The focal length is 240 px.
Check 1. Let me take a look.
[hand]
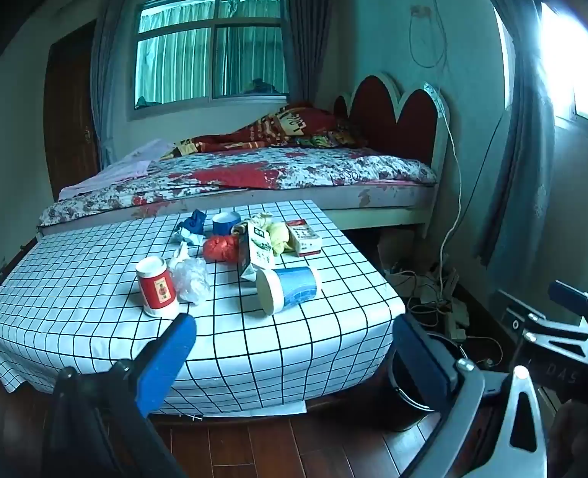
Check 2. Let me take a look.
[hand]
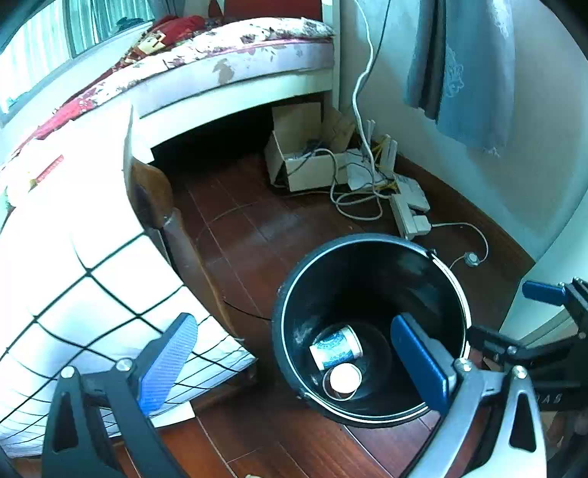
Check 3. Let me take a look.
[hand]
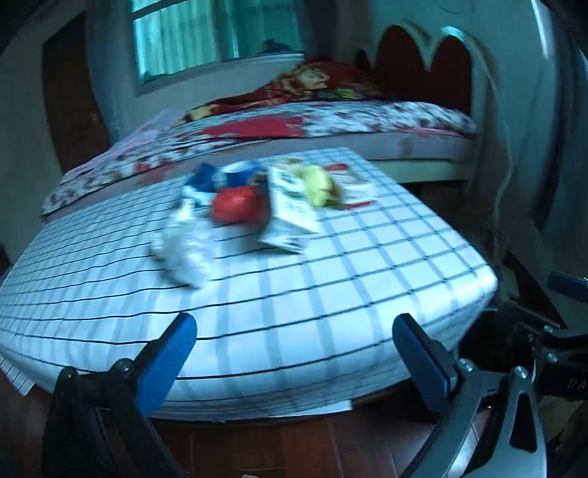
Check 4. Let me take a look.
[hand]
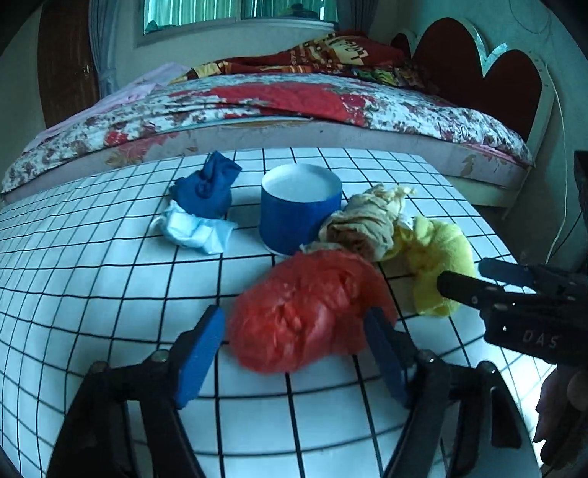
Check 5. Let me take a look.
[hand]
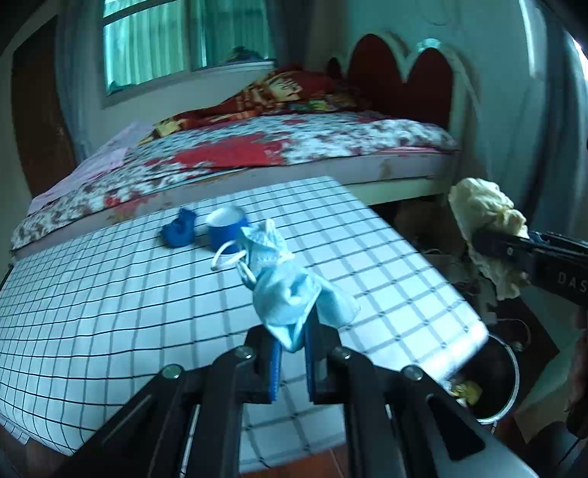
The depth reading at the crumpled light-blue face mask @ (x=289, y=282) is 97 mm.
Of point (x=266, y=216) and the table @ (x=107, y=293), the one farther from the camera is point (x=266, y=216).
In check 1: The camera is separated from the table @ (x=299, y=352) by 305 mm.
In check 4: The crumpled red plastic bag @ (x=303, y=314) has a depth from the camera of 115 mm.
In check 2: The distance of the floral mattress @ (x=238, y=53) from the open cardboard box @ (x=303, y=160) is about 388 mm.
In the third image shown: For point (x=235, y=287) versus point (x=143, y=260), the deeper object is point (x=143, y=260).
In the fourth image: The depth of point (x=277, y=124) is 394 mm.
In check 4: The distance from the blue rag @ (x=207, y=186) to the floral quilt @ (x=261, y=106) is 262 mm.
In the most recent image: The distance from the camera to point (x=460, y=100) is 681 mm.
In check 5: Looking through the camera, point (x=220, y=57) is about 1564 mm away.
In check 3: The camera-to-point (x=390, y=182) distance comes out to 402 mm.
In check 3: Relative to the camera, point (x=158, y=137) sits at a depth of 930 mm.
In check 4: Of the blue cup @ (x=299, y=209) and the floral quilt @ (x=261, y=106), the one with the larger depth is the floral quilt.
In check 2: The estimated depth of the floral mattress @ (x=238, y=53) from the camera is 494 mm.
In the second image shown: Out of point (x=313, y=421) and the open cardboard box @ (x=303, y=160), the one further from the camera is the open cardboard box @ (x=303, y=160).
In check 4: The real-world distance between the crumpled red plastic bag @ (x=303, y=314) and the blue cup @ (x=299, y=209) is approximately 84 mm.
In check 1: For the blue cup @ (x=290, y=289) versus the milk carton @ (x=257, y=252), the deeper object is the milk carton.
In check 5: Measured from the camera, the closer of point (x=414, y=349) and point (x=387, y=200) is point (x=414, y=349).
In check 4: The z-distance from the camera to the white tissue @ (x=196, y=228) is 179 mm.
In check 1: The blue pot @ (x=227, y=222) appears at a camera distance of 536 mm.
